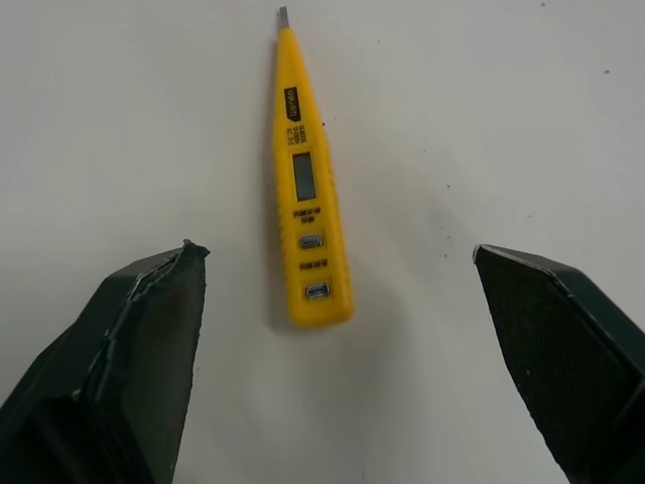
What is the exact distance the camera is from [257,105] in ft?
0.430

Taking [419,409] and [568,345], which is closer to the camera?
[568,345]

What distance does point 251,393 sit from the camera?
0.340ft

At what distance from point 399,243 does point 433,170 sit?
0.029 meters

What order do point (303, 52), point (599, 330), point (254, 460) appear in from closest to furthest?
point (599, 330) → point (254, 460) → point (303, 52)

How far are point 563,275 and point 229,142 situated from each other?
0.099 m

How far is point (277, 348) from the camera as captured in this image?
10.9cm

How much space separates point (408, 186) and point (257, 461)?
9.0cm

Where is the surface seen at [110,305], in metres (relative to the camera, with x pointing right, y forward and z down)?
(-0.034, 0.063, 0.010)

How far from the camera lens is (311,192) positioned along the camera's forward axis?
11.5 centimetres

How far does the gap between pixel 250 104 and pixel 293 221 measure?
0.153 ft

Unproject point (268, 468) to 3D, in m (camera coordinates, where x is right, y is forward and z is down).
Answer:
(-0.013, 0.097, 0.057)

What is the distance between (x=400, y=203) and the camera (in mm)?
125

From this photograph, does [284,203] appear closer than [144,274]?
No

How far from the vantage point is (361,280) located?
0.116 m

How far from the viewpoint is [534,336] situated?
0.074 metres

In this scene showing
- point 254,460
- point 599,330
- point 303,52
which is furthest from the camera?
point 303,52

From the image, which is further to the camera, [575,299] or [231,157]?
[231,157]

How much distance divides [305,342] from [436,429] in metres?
0.041

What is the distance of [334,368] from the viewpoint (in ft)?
0.357

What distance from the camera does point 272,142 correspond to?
12.2 centimetres

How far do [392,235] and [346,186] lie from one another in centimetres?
2.1

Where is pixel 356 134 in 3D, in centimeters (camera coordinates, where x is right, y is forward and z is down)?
(1.1, 13.1, -3.5)
